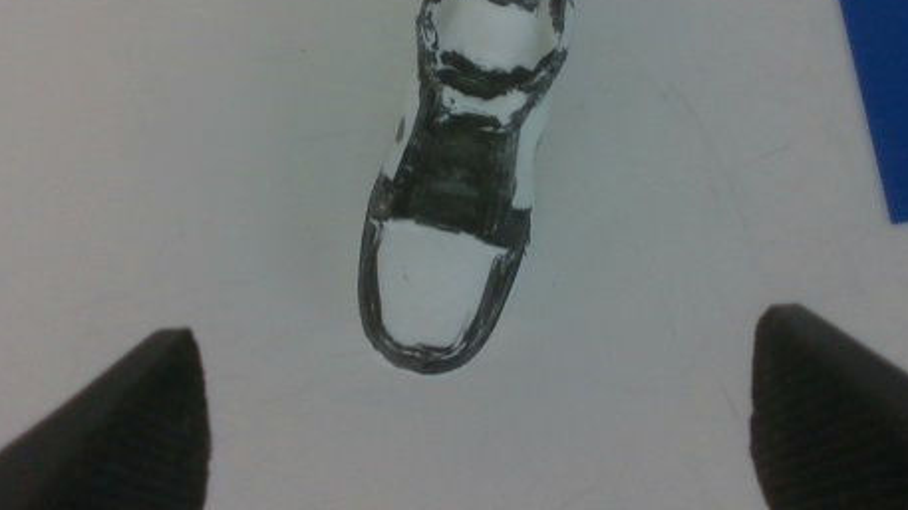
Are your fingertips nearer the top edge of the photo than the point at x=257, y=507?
yes
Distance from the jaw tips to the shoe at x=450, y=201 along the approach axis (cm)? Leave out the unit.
14.8
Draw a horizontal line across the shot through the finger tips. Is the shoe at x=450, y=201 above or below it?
above
